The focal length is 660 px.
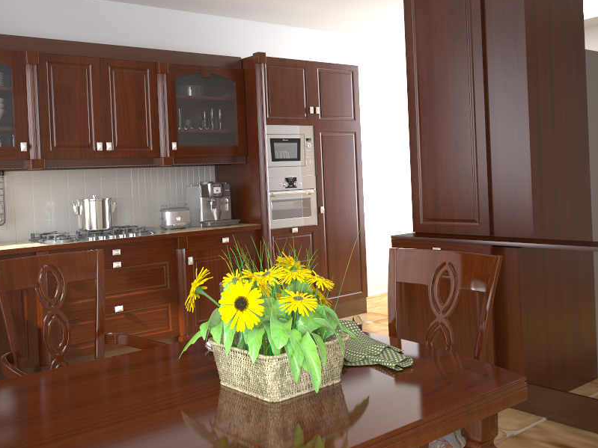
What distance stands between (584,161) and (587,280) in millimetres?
625

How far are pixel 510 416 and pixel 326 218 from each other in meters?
2.38

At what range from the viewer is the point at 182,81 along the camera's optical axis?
175 inches

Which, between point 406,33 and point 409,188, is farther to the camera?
point 409,188

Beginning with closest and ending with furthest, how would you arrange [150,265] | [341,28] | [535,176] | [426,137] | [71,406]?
[71,406] → [535,176] → [426,137] → [150,265] → [341,28]

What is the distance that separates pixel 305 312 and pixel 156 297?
3.25 metres

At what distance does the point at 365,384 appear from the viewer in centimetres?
123

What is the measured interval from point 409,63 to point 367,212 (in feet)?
8.98

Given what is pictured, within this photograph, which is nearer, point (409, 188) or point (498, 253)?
point (498, 253)

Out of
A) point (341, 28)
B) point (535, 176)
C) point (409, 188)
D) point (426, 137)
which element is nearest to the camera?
point (535, 176)

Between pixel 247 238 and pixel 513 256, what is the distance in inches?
81.7

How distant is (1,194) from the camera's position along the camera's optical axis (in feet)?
13.7

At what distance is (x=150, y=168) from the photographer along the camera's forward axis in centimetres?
482

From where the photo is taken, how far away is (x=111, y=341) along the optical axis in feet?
6.69

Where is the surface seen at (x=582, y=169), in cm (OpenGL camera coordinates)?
(148, 29, -347)

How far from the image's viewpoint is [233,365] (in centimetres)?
125

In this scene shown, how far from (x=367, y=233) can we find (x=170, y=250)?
2469 mm

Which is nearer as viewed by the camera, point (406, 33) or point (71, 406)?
point (71, 406)

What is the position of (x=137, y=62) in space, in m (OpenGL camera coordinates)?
(-1.05, 1.05, -4.23)

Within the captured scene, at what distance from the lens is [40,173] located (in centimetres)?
432

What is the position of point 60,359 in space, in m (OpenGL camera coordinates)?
(-0.70, -0.40, -1.96)

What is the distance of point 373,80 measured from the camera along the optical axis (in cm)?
628

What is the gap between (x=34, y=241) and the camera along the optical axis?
4072 mm
